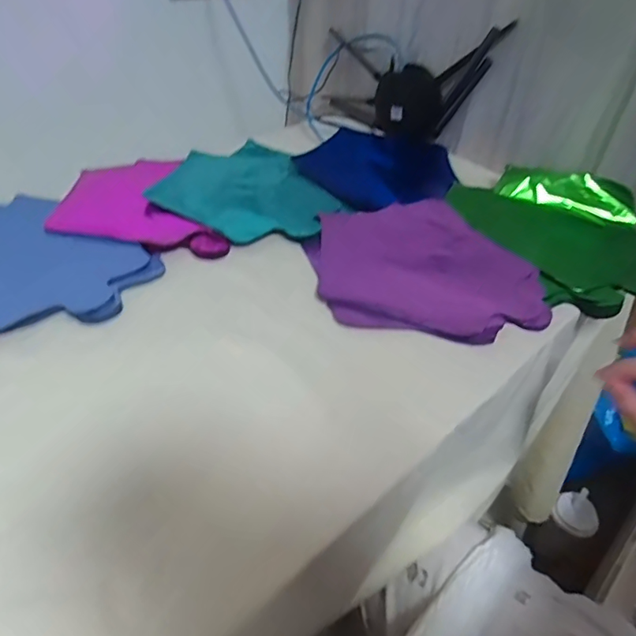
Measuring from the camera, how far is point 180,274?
527 millimetres

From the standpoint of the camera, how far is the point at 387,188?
68.1 cm

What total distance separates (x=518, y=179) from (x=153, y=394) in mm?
562

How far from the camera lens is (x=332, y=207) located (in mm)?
621

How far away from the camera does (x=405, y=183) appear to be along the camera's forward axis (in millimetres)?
708

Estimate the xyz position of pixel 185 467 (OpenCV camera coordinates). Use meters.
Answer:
(-0.099, 0.111, 0.367)

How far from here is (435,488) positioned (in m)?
0.487

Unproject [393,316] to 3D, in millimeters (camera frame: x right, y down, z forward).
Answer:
(76, -1, 497)

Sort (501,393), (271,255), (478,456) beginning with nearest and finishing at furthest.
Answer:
1. (501,393)
2. (478,456)
3. (271,255)

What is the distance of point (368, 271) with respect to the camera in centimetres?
55.1

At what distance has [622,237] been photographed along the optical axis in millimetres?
632

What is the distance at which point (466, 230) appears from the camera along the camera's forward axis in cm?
60.9

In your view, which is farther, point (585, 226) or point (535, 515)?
point (535, 515)

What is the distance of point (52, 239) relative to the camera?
0.558 m

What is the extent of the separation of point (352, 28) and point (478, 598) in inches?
33.54

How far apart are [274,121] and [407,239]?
1.332ft

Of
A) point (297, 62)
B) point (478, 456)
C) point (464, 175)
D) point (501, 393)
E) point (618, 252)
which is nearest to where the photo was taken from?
point (501, 393)

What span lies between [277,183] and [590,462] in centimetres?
87.4

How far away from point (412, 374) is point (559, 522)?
2.589ft

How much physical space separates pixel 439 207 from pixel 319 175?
18.4 centimetres

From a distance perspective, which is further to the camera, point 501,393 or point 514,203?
point 514,203

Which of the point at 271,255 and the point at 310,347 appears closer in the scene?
the point at 310,347

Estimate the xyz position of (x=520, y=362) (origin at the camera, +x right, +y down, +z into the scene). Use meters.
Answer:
(0.195, 0.043, 0.476)
